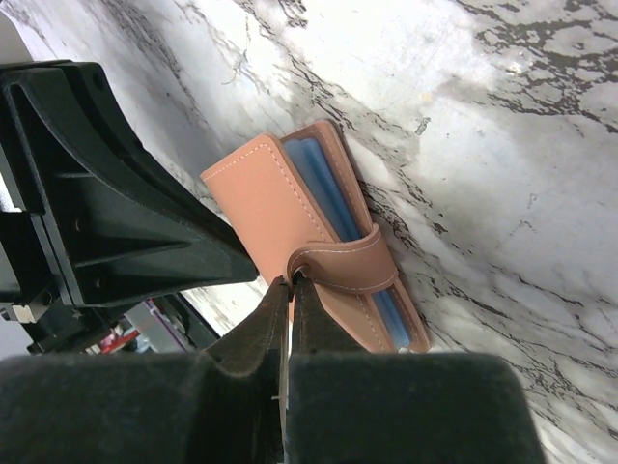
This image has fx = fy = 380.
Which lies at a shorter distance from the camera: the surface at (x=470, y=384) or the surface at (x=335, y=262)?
surface at (x=470, y=384)

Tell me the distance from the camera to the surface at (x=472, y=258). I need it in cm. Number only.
12.1

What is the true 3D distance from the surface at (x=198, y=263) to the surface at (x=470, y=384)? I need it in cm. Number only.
16.7

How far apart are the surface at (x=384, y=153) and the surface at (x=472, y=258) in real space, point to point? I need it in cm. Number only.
4.4

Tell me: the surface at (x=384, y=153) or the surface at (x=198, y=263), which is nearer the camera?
surface at (x=384, y=153)

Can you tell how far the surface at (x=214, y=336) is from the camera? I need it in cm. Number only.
43.8

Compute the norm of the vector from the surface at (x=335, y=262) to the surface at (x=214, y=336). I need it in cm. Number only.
34.4

